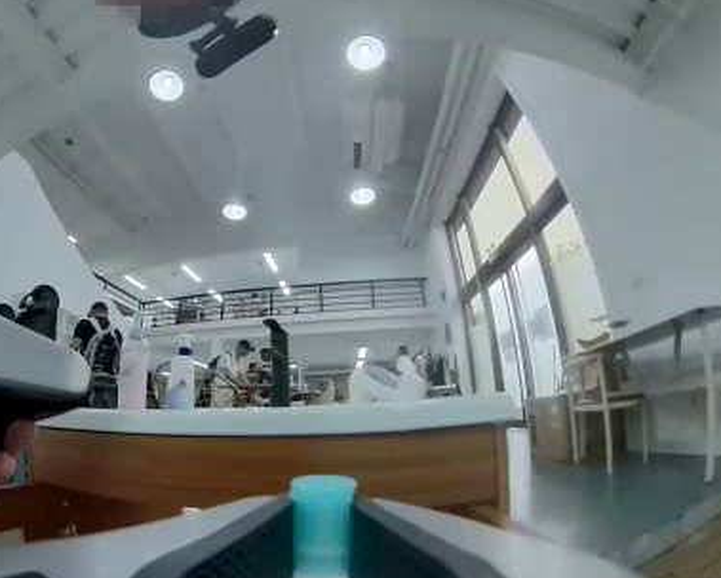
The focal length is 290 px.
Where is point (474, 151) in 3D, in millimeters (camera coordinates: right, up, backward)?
(1975, 2444, -4845)

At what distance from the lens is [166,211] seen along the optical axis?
636.9cm

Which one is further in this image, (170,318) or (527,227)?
(170,318)

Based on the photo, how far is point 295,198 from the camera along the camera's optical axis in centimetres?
671.2

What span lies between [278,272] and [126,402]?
739.8cm

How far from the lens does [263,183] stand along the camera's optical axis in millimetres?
6247

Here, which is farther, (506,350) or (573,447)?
(506,350)

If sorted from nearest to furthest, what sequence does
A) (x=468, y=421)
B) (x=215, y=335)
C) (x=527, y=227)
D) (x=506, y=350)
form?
(x=468, y=421), (x=527, y=227), (x=506, y=350), (x=215, y=335)

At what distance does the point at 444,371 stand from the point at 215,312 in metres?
5.674

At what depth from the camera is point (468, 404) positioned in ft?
0.750

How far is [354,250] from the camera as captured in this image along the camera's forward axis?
7592 mm

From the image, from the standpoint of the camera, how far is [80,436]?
7.85 inches

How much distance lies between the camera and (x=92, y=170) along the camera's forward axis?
478.7 cm

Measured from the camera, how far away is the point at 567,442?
4.993 feet

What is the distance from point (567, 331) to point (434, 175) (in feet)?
12.610

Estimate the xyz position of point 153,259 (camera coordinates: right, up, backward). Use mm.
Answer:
(-5982, 1125, -7274)

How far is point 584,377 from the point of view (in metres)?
1.683

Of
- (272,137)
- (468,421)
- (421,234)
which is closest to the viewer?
(468,421)

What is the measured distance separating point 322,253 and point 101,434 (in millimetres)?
7491

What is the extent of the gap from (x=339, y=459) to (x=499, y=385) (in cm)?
474.4

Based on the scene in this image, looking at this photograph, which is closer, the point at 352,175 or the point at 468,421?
the point at 468,421

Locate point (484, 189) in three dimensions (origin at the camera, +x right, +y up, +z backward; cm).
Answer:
(213.1, 178.0, -488.9)

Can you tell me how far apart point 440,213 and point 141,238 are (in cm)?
772.9
